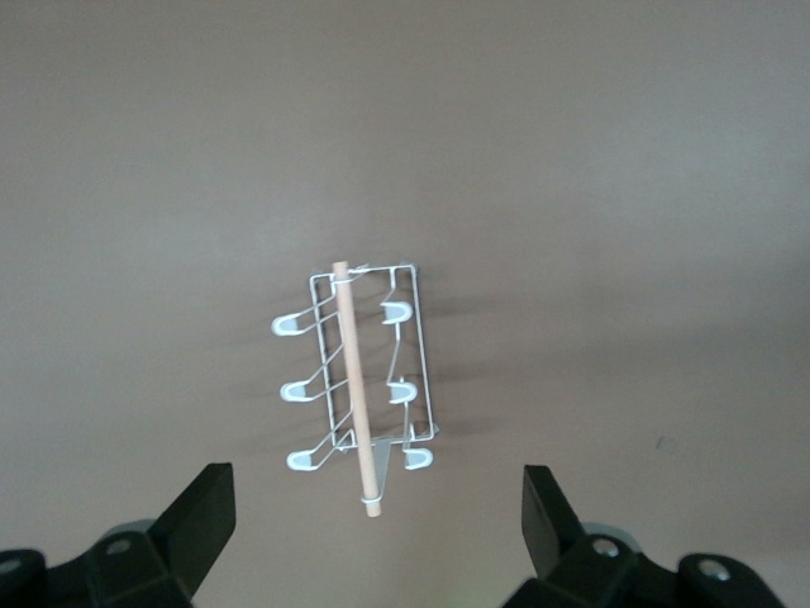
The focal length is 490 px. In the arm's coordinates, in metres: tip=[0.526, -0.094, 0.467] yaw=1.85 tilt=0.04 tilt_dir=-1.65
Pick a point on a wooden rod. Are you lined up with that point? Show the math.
Wooden rod: at (342, 266)
Where the gripper would land: (413, 330)
Gap right in the picture ≈ -0.060 m
Gap up in the picture ≈ 0.081 m
Picture right, in the arm's axes = (cos(yaw), sin(yaw)) = (cos(1.85), sin(1.85)) = (-0.276, 0.961)
Picture up, in the arm's axes = (-sin(yaw), cos(yaw)) = (-0.961, -0.276)
Move = gap right × picture right + gap up × picture up = -0.060 × (-0.276, 0.961) + 0.081 × (-0.961, -0.276) = (-0.061, -0.080) m
Goal = tip + move = (0.526, -0.094) + (-0.061, -0.080) = (0.465, -0.174) m
Length of the move = √((-0.061)² + (-0.080)²) = 0.101 m
Lined up (within 0.02 m)? 0.101 ≥ 0.02, so no
